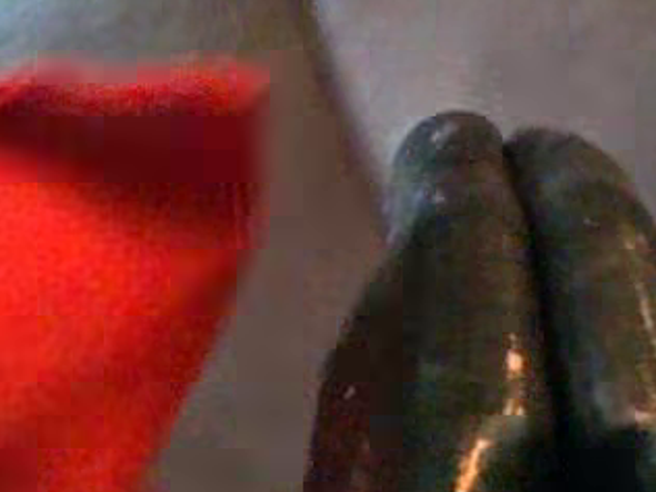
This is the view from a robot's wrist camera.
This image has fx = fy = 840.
<question>At what distance from the camera does the point at <592, 23> appear? Spell it out.</question>
<answer>Twenty-nine centimetres.</answer>
<question>Along the optical axis, what's the offset from the point at <480, 144> to the point at <509, 57>? Spell it out.</question>
<answer>Twenty-three centimetres.</answer>
<question>Tell me the distance from the viewpoint to the point at <565, 146>. Spell it out.</question>
<answer>Eight centimetres.</answer>
<question>How far is the point at <173, 1> from me, looking through this camera? Spell it out.</question>
<answer>Forty-two centimetres.</answer>
<question>How far is the point at <480, 144> located from the point at <592, 23>? Spell it out.</question>
<answer>Twenty-three centimetres.</answer>
